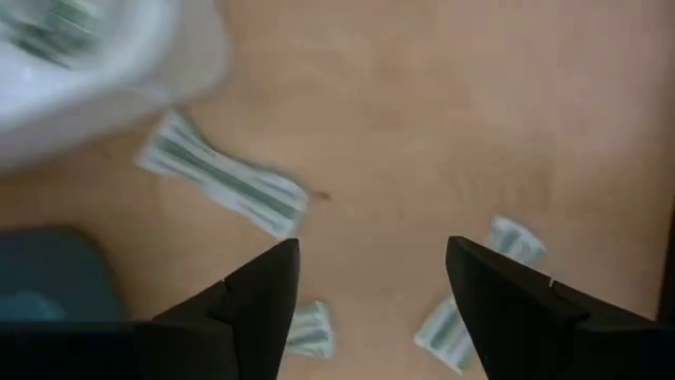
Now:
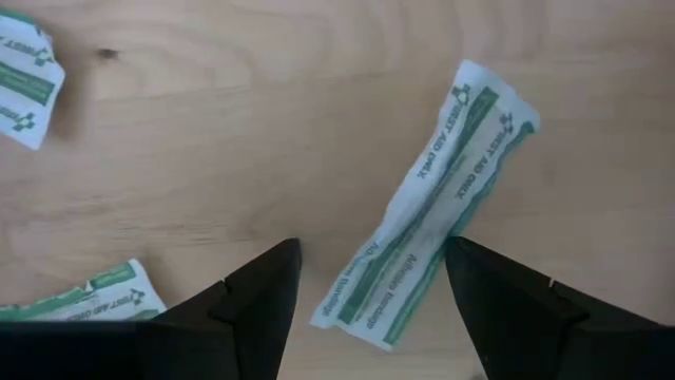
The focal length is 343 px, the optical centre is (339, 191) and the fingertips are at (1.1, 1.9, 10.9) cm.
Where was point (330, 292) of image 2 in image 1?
[423, 326]
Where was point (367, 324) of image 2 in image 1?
[447, 352]
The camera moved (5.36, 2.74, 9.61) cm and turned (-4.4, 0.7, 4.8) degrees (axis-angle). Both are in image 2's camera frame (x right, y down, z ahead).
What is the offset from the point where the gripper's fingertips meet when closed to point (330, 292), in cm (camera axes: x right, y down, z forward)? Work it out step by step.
In image 1: (423, 326)
Lens distortion: small
Corrected for the turn = (423, 326) rotated by (4.4, -0.7, -4.8) degrees = (426, 289)
Disparity in x = 426 - 330 = 96 px
Pixels from centre = 426 - 339 = 87 px
Depth = (focal length * move right - pixels from centre * move ahead) / disparity = (343 * 5.36 - 87 * 9.61) / 96 = (1838.48 - 836.07) / 96 = 1002.41 / 96 = 10.4 cm
Right of the camera = (x - centre x) * depth / focal length = (330 - 339) * 10.4 / 343 = -0.3 cm
Down from the camera = (y - centre y) * depth / focal length = (292 - 191) * 10.4 / 343 = 3.1 cm
Offset = (right, down, depth) - fingertips = (-0.3, 3.1, 10.4) - (1.1, 1.9, 10.9) = (-1.4, 1.2, -0.5) cm
Between the fingers? yes
